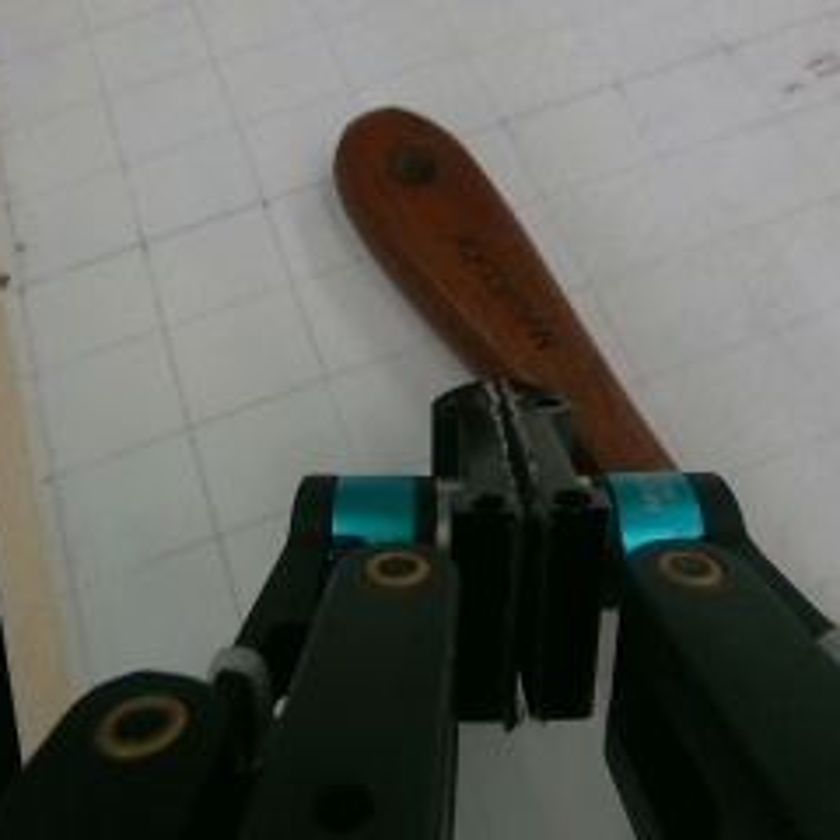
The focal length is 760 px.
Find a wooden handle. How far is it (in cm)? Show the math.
Position in the image: (428, 215)
Edge pixels: (448, 343), (546, 269)
Size in pixels = sqrt((546 - 448)^2 + (343 - 269)^2) = 123 px
Physical size: about 1.9 cm
Distance from the camera = focal length * physical size / size in pixels = 760 * 1.9 / 123 = 11.7 cm
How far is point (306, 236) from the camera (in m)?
0.14
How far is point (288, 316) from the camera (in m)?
0.13
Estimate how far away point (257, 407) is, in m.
0.13
